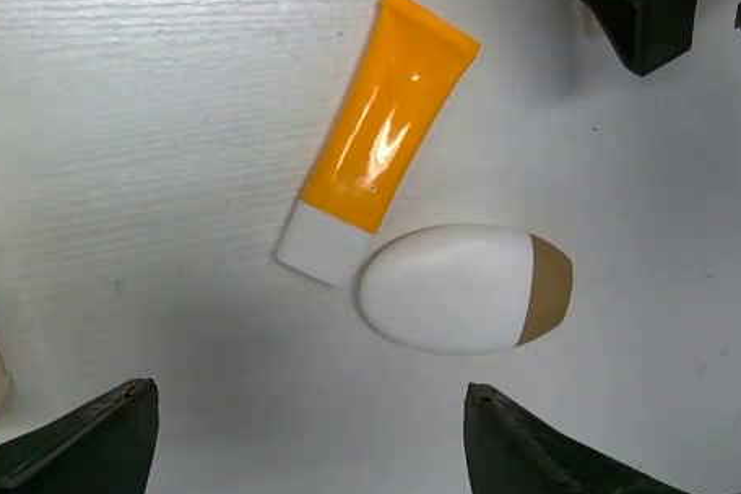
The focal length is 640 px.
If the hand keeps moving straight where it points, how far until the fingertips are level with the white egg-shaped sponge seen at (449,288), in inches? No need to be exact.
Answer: It's 4 inches.
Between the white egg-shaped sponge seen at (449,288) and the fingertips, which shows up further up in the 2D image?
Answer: In the 2D image, the white egg-shaped sponge seen at (449,288) appears further up.
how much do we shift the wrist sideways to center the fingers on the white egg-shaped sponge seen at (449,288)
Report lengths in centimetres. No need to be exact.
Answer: From here, 6 centimetres to the right.
